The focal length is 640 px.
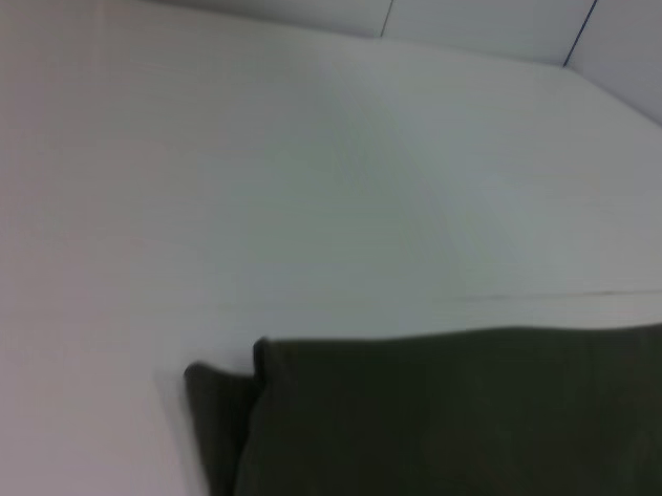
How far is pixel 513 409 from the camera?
36.9 cm

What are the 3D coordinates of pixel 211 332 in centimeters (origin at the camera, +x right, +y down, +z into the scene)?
(-6.6, 4.7, 35.3)

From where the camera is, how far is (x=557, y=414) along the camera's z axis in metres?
0.376

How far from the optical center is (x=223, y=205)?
46.4 centimetres

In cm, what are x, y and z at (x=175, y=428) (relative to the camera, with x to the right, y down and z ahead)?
(-7.2, 8.4, 29.8)

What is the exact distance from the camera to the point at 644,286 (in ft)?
1.767

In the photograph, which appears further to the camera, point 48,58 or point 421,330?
point 48,58

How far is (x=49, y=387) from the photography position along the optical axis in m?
0.298

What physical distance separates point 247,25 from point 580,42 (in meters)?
0.616

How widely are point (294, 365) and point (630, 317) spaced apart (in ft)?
0.934

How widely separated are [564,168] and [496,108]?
0.503ft

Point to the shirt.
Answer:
(456, 413)

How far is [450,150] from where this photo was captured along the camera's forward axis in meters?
0.674

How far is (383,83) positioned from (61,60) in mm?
375

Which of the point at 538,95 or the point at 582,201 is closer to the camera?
the point at 582,201

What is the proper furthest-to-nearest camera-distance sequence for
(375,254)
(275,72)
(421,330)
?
(275,72)
(375,254)
(421,330)

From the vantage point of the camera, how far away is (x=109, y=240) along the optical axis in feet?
1.297

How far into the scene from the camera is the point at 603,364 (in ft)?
1.411
